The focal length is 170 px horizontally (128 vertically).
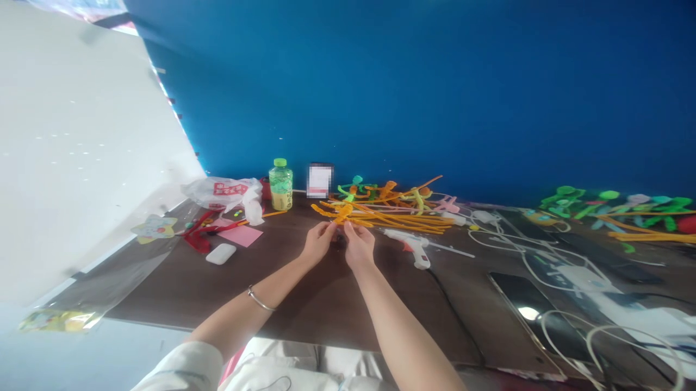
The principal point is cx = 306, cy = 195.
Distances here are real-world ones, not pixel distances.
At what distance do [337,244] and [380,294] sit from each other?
0.148m

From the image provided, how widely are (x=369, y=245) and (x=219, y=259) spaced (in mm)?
311

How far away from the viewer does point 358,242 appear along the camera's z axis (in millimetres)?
338

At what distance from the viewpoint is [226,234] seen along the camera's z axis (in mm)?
441

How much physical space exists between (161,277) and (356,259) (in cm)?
37.5

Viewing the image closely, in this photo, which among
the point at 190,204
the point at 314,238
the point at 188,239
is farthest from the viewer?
the point at 190,204

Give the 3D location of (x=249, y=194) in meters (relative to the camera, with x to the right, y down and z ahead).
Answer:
(-0.148, -0.002, 0.451)

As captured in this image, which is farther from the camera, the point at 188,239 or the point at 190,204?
the point at 190,204

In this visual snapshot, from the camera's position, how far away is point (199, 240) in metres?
0.414

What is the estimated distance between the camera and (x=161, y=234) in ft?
1.308

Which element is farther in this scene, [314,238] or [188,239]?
[188,239]

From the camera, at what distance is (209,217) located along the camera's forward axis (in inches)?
19.61

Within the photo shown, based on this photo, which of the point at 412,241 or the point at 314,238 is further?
the point at 412,241

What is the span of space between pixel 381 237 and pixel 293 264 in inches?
10.38

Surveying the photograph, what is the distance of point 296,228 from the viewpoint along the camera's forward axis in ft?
1.523

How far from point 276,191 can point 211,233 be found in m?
0.219

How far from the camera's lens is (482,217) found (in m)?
0.549

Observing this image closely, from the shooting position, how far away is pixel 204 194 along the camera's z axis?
19.94 inches

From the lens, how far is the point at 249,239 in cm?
43.0

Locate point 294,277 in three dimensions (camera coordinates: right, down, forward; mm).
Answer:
(-20, 189, 298)

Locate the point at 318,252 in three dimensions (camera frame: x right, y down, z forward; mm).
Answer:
(23, 147, 335)

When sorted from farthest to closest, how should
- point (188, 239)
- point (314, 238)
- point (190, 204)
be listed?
point (190, 204) → point (188, 239) → point (314, 238)

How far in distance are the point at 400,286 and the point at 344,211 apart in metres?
0.224
